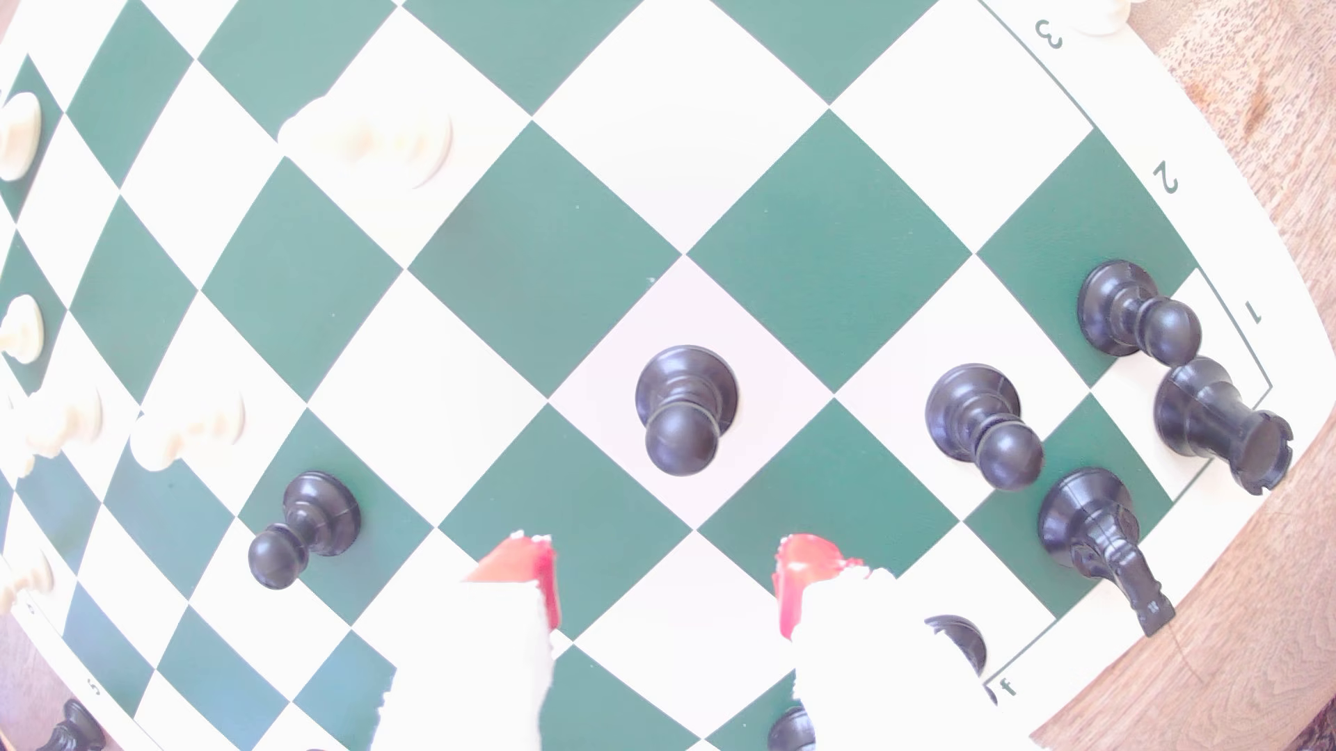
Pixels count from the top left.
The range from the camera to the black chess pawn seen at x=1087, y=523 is 14.6 cm.
